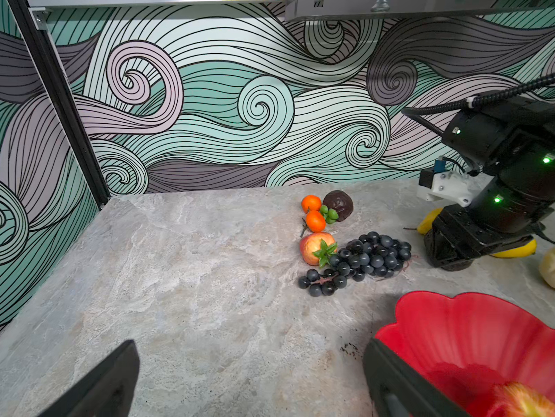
Q1. point 64,116 further than 30cm from cam
(Y/N)
A1. Y.

Q2. Please estimate how far point 108,367 lies from point 346,328. (in centimetres) Leave out the unit.
A2. 31.3

Q3. Identify the one closer to the camera: point 477,328 or point 204,217.
A3. point 477,328

Q4. I'd like the distance from the camera to point 512,321. (in centimetres) Leave out the unit.
A4. 30.7

